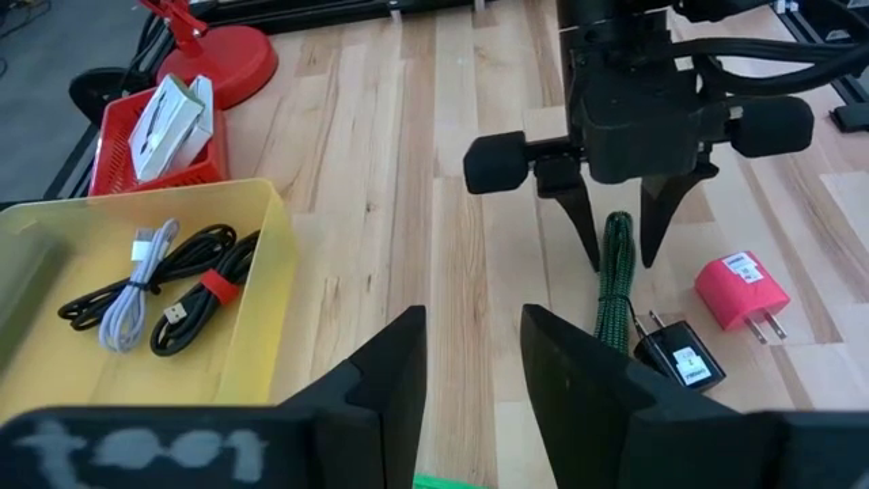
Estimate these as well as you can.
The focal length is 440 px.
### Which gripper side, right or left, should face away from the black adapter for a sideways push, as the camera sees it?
left

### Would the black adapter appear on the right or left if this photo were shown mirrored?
left

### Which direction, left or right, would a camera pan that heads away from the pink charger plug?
left

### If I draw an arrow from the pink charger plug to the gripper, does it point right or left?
left

